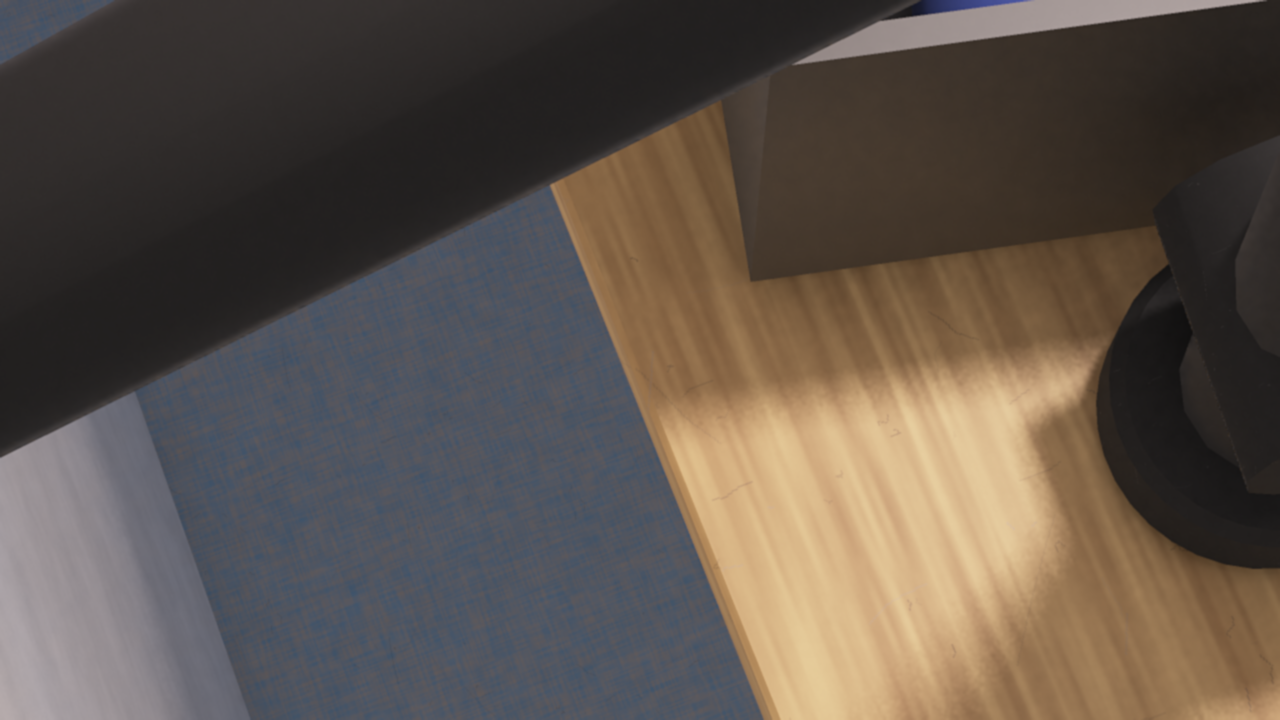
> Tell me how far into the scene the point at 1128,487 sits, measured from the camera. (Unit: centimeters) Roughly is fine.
Approximately 89 centimeters
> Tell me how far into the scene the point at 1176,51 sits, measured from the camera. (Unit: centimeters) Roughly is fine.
Approximately 78 centimeters
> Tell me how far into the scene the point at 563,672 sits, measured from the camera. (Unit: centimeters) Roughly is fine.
Approximately 182 centimeters
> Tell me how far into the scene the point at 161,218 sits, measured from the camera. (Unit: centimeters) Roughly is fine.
Approximately 45 centimeters
